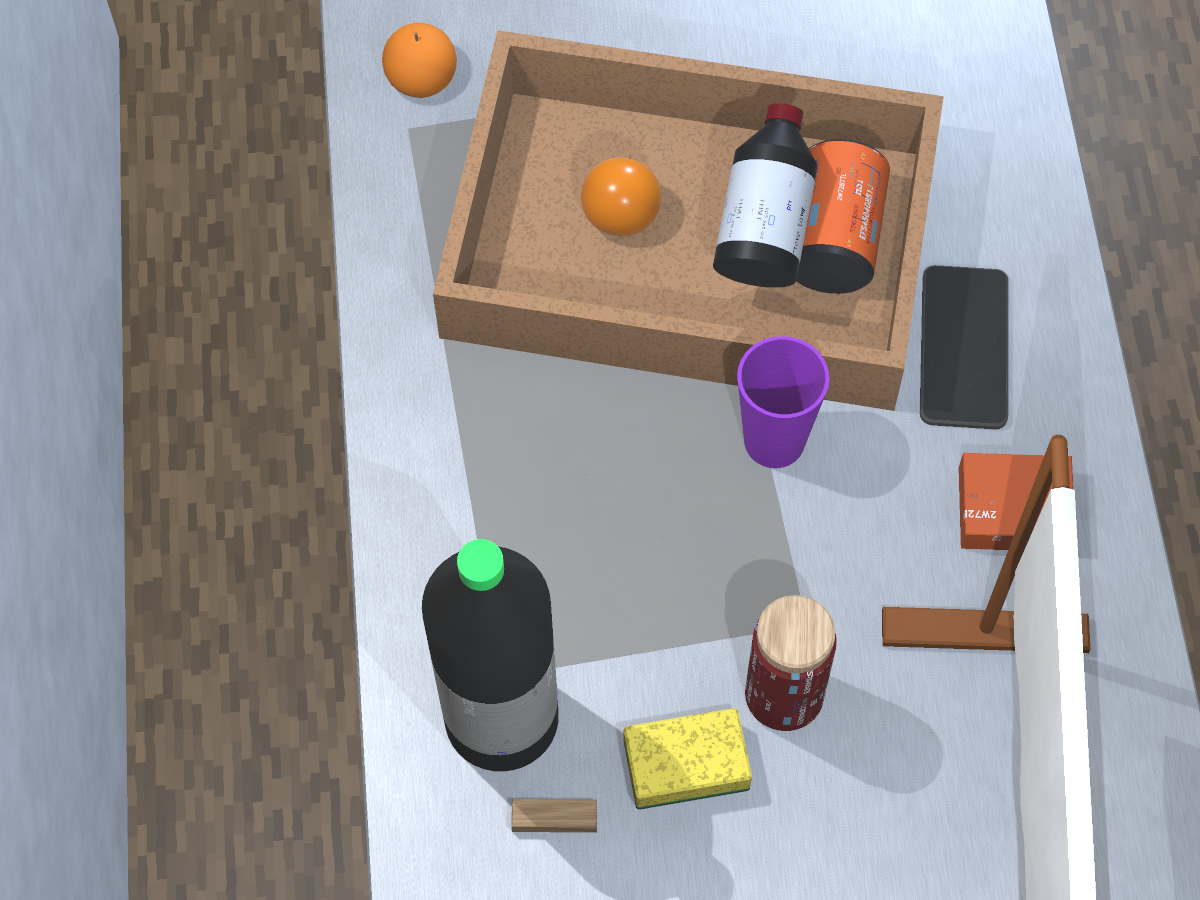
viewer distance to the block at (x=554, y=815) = 176 cm.
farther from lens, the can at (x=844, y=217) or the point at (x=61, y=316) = The point at (x=61, y=316).
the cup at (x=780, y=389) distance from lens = 189 cm.
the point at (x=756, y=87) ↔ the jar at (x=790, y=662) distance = 55 cm.
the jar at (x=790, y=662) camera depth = 168 cm.
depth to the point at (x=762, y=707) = 177 cm.
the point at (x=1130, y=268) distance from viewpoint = 276 cm.
